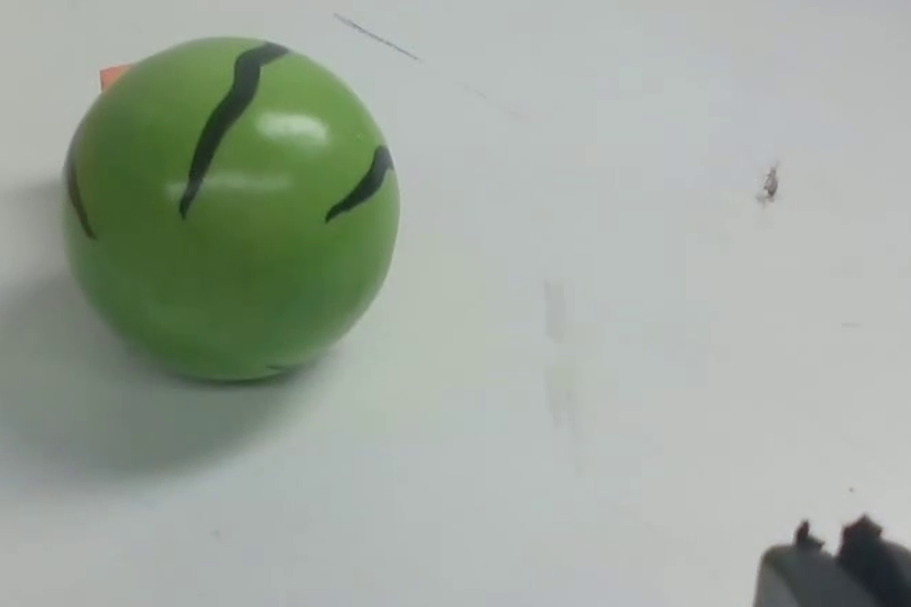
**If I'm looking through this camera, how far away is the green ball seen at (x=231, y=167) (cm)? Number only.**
25.2

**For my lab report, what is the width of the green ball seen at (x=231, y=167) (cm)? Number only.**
7.1

